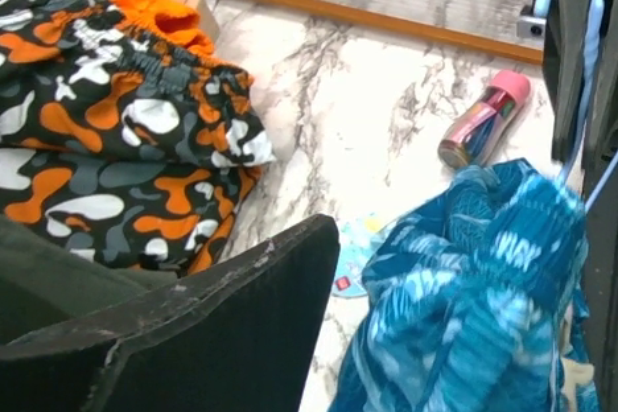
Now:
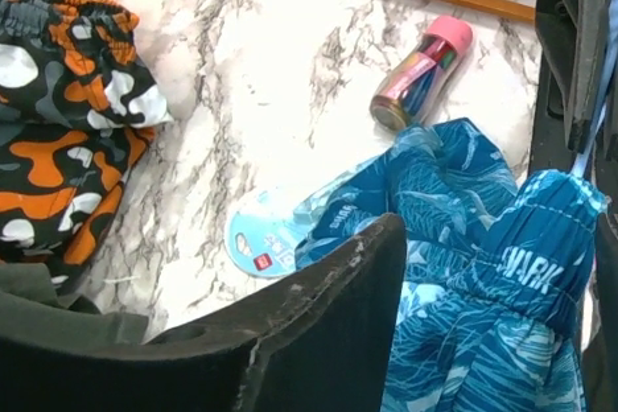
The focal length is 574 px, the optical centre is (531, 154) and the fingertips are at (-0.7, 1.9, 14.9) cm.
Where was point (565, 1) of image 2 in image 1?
[558, 47]
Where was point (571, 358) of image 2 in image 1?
[547, 328]
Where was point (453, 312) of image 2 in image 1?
[457, 287]
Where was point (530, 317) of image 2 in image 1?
[513, 286]
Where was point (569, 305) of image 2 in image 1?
[547, 282]
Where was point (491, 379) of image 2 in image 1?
[478, 332]
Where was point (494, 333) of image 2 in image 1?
[483, 298]
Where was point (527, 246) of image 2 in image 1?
[514, 233]
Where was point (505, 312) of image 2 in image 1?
[494, 282]
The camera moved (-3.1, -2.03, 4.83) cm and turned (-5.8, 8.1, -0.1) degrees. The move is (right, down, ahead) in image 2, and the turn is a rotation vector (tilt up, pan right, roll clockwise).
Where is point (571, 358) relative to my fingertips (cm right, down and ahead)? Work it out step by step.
In image 1: (547, 328)
Lens distortion: small
Without the rotation = (547, 328) rotated by (5.8, -8.1, 0.1) degrees = (466, 267)
Parallax in x = 466 - 571 = -105 px
Pixels from centre = 466 - 531 = -65 px
Depth = (focal length * move right - pixels from centre * move ahead) / parallax = (574 * (-3.1) - (-65) * 4.83) / (-105) = (-1779.4 - (-313.95)) / (-105) = -1465.45 / (-105) = 14.0 cm
Right of the camera = (x - centre x) * depth / focal length = (571 - 531) * 14.0 / 574 = 1.0 cm
Down from the camera = (y - centre y) * depth / focal length = (358 - 154) * 14.0 / 574 = 5.0 cm
From the fingertips = (right, down, depth) - fingertips = (1.0, 5.0, 14.0) - (-0.7, 1.9, 14.9) = (1.7, 3.1, -0.9) cm
Between the fingers? maybe
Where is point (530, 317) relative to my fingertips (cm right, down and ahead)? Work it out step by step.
In image 1: (513, 286)
Lens distortion: small
Without the rotation = (513, 286) rotated by (5.8, -8.1, 0.1) degrees = (432, 227)
Parallax in x = 432 - 530 = -98 px
Pixels from centre = 432 - 531 = -99 px
Depth = (focal length * move right - pixels from centre * move ahead) / parallax = (574 * (-3.1) - (-99) * 4.83) / (-98) = (-1779.4 - (-478.17)) / (-98) = -1301.23 / (-98) = 13.3 cm
Right of the camera = (x - centre x) * depth / focal length = (530 - 531) * 13.3 / 574 = 0.0 cm
Down from the camera = (y - centre y) * depth / focal length = (317 - 154) * 13.3 / 574 = 3.8 cm
From the fingertips = (right, down, depth) - fingertips = (0.0, 3.8, 13.3) - (-0.7, 1.9, 14.9) = (0.7, 1.9, -1.6) cm
Between the fingers? maybe
